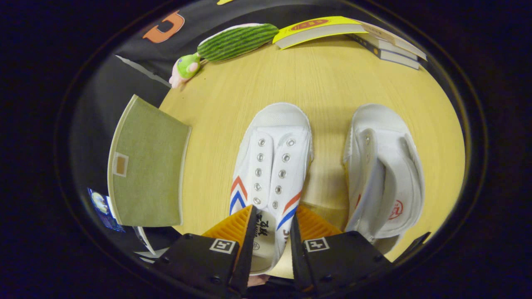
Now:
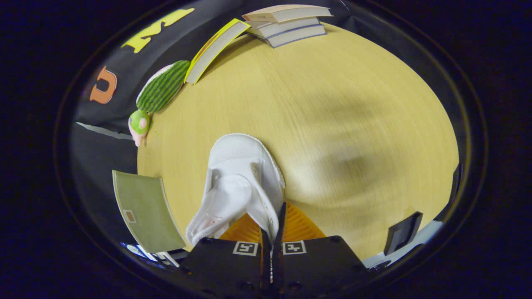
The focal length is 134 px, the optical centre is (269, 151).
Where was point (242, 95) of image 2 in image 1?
[350, 81]
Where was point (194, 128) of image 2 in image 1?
[278, 87]
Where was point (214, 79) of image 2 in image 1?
[310, 54]
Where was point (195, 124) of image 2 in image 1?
[281, 84]
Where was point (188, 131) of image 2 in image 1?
[266, 87]
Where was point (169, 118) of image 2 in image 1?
[234, 70]
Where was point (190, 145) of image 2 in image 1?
[265, 103]
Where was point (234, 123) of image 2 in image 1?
[341, 102]
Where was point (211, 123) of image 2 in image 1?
[308, 91]
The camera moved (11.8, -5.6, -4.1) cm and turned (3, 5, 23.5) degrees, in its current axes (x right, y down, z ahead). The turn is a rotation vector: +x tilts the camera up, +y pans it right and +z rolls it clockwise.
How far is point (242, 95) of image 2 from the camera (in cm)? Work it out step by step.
Match in image 1: (350, 81)
Lens distortion: too large to triangulate
Depth by eye: about 23.9 cm
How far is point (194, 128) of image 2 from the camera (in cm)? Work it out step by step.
Match in image 1: (278, 87)
Lens distortion: too large to triangulate
Depth by eye: about 27.2 cm
